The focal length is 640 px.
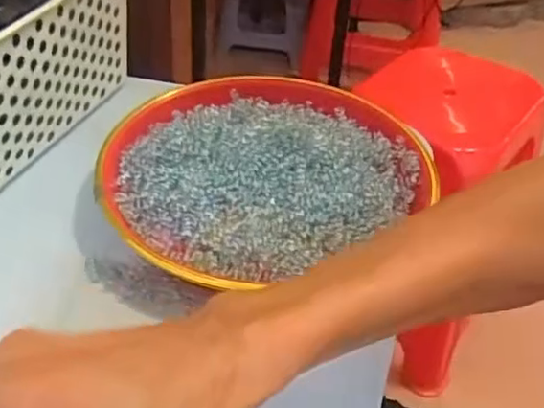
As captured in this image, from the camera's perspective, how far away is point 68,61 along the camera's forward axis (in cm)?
44.2

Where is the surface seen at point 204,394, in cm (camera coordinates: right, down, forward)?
(-2.3, 6.5, 22.0)

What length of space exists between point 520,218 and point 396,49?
1.737m

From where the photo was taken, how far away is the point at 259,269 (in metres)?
0.373

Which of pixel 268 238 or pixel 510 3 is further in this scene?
pixel 510 3

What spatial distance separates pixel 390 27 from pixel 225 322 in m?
2.163

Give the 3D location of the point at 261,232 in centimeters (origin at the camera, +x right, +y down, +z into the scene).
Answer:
(-0.6, 1.7, 39.6)

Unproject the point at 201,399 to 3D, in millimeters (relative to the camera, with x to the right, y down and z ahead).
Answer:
(-24, 67, 219)

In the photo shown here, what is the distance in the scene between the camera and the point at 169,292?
36.6 cm

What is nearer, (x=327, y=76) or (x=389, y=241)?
(x=389, y=241)

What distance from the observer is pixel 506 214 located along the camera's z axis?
11.18 inches

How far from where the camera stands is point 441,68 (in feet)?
3.634

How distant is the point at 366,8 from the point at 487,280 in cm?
198.5

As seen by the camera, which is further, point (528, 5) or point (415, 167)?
point (528, 5)

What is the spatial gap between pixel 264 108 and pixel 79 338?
0.282m

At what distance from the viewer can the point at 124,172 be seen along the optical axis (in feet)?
1.398

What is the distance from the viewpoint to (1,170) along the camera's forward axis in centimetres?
41.6

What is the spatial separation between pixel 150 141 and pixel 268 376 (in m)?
0.240

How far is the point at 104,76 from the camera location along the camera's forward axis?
49.7 centimetres

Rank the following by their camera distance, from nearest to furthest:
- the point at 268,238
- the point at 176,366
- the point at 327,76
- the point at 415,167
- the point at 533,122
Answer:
the point at 176,366
the point at 268,238
the point at 415,167
the point at 533,122
the point at 327,76

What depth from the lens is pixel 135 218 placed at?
401mm

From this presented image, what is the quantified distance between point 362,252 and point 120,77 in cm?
31.3

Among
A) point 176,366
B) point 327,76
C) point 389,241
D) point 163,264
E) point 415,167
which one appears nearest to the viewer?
point 176,366
